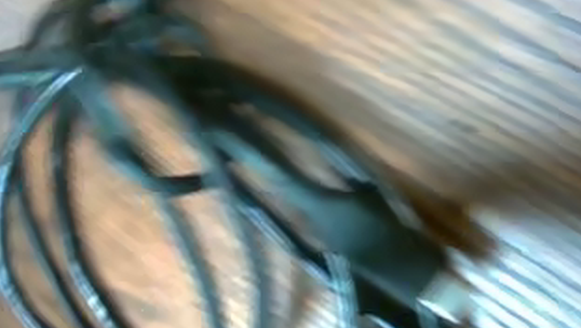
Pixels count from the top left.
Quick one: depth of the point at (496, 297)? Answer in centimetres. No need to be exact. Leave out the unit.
12
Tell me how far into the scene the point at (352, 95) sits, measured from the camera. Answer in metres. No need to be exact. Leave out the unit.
0.12
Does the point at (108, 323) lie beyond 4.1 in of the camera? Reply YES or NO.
YES
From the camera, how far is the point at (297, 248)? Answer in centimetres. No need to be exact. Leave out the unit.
14
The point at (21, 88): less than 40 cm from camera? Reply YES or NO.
YES
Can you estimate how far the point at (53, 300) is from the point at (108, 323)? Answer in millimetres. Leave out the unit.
28
